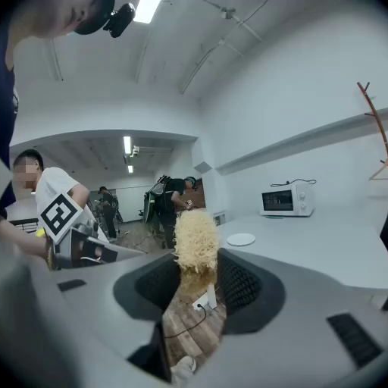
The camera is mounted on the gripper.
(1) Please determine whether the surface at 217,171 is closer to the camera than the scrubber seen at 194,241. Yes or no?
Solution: No
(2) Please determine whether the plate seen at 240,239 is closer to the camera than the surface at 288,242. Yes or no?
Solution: No
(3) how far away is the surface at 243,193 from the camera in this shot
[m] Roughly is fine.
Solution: Looks like 1.68 m.
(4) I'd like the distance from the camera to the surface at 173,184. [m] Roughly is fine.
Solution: Around 1.68 m.
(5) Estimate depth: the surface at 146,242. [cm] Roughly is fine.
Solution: 288 cm from the camera.
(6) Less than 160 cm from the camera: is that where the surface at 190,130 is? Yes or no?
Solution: No
